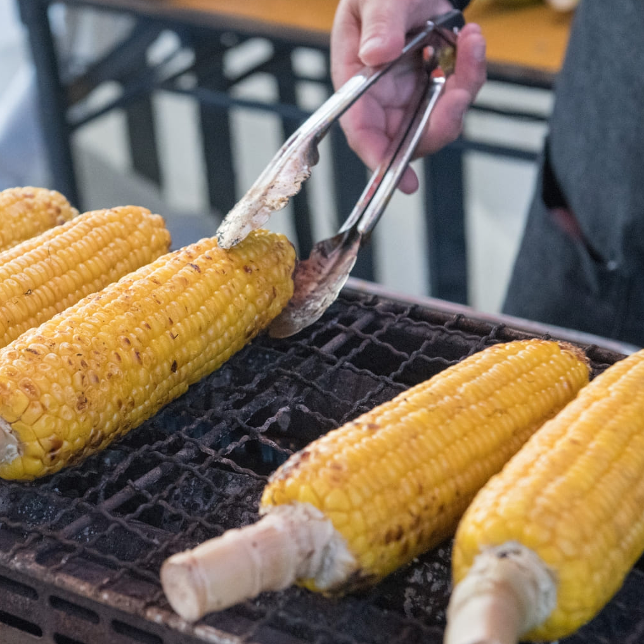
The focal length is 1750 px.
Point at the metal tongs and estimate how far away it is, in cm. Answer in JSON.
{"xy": [376, 194], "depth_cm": 94.4}
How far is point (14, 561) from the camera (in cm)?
77.8
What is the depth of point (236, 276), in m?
0.897
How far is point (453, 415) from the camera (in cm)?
79.7
